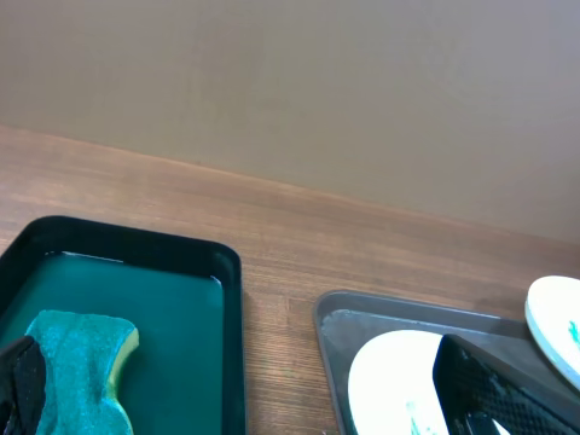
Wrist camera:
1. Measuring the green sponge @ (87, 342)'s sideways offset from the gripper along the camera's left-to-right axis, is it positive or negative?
negative
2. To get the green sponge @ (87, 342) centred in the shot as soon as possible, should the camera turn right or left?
left
